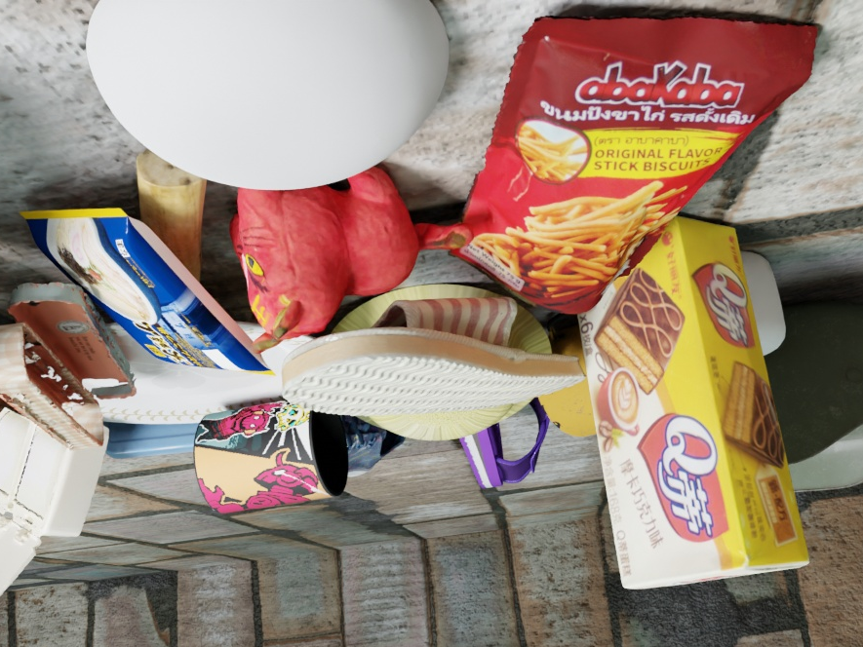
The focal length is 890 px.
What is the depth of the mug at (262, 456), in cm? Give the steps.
Edge pixels: (193, 456), (347, 456)
Actual size ≈ 12.6 cm
Size in the image = 347 − 193 = 154 px
Distance from the camera = focal length × actual size / size in the image = 890 × 12.6 / 154 = 72.8 cm
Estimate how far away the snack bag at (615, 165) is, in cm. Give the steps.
Edge pixels: (787, 21), (521, 298)
Actual size ≈ 20.1 cm
Size in the image = √((787 − 521)² + (298 − 21)²) = 384 px
Distance from the camera = focal length × actual size / size in the image = 890 × 20.1 / 384 = 46.6 cm
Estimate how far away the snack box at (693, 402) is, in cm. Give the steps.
Edge pixels: (677, 217), (742, 576)
Actual size ≈ 24.6 cm
Size in the image = √((742 − 677)² + (576 − 217)²) = 365 px
Distance from the camera = focal length × actual size / size in the image = 890 × 24.6 / 365 = 60.0 cm
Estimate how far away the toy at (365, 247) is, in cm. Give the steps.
Edge pixels: (245, 279), (470, 231)
Actual size ≈ 12.6 cm
Size in the image = √((470 − 245)² + (279 − 231)²) = 230 px
Distance from the camera = focal length × actual size / size in the image = 890 × 12.6 / 230 = 48.8 cm
